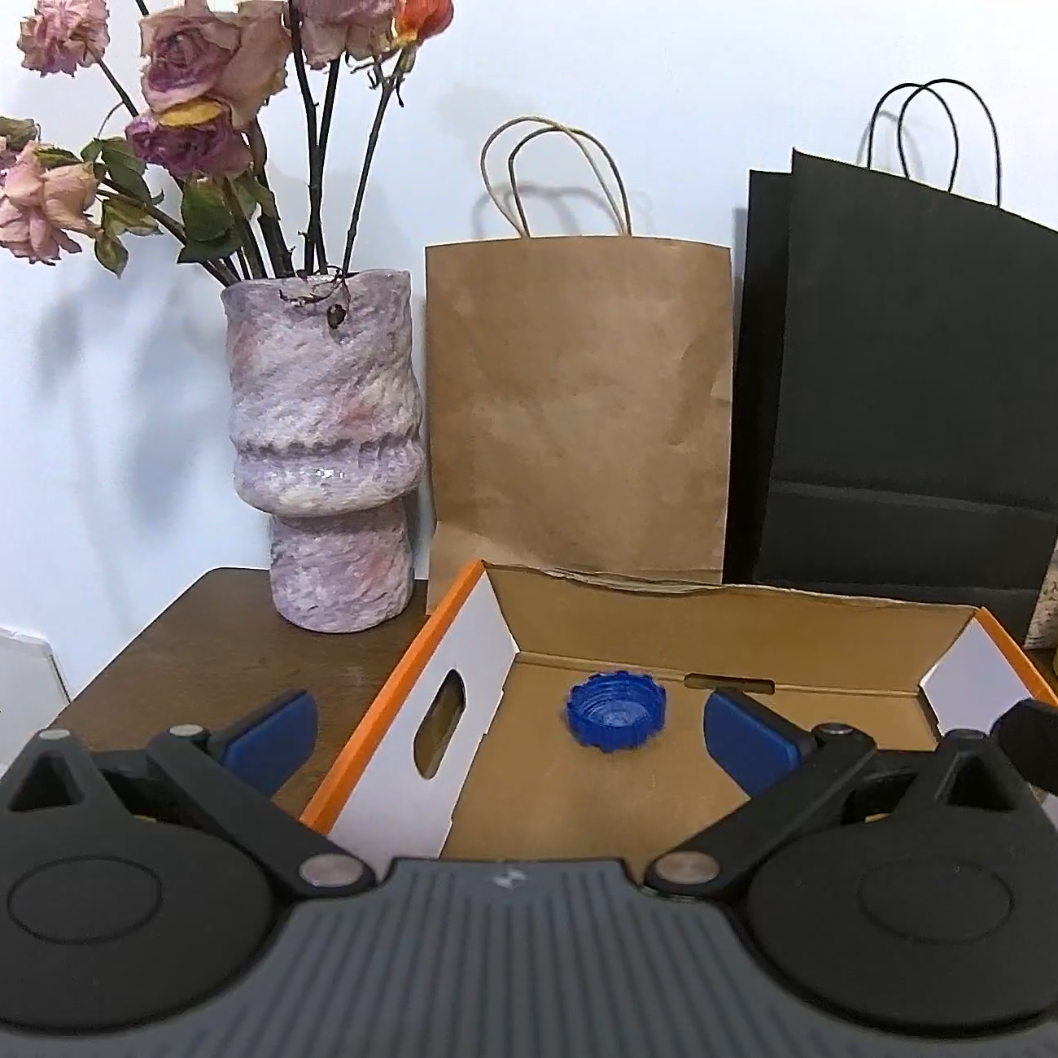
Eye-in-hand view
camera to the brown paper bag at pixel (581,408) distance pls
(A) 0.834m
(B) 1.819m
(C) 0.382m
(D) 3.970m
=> (C)
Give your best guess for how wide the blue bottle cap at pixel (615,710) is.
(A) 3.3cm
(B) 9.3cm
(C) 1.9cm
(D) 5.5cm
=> (D)
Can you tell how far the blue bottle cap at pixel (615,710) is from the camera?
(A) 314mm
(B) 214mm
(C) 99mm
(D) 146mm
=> (A)
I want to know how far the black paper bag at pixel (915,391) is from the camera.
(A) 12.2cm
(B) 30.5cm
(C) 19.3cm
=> (B)
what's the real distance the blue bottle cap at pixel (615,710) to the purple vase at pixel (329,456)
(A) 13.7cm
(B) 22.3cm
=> (B)
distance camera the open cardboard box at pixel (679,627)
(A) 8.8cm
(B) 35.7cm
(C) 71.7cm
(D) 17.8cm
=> (B)
